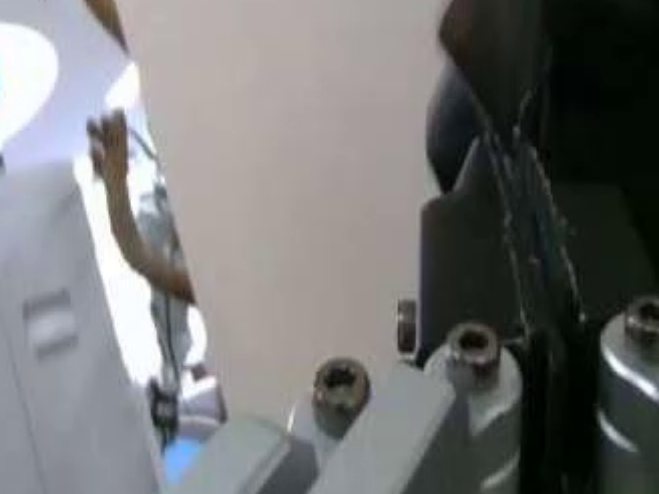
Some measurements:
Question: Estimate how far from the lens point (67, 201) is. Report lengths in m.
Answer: 1.261 meters

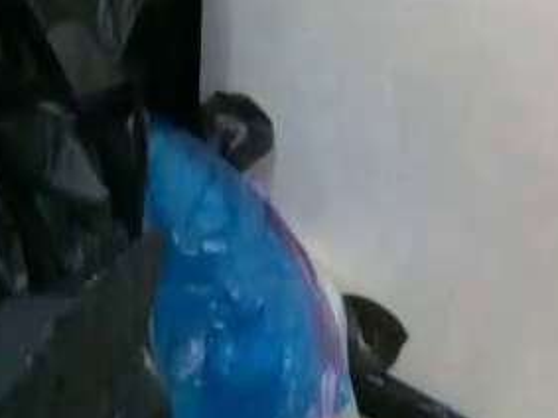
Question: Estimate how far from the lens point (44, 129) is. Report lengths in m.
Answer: 0.311 meters

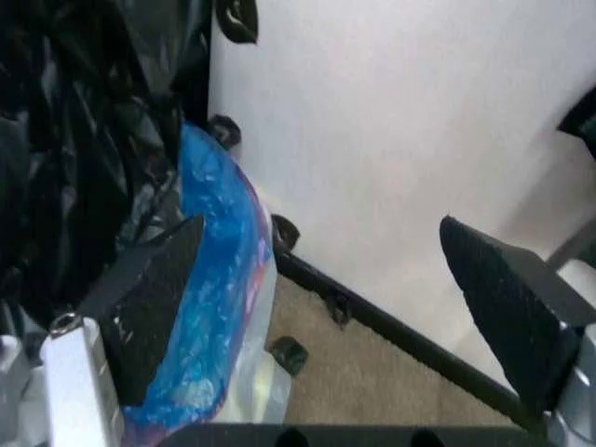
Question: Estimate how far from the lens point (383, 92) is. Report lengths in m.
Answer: 0.382 meters

